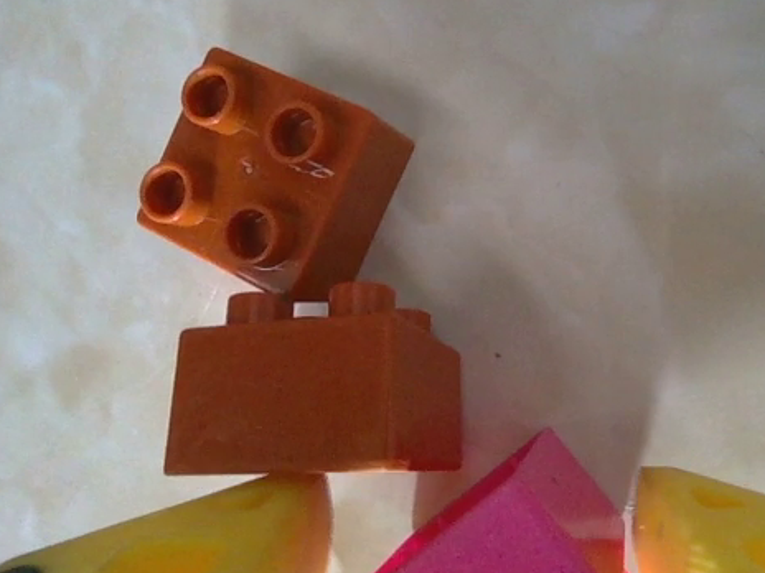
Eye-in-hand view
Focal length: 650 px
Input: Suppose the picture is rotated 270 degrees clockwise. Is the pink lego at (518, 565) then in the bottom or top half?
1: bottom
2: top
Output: 2
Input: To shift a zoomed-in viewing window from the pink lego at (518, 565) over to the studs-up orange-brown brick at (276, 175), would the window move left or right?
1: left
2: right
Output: 1
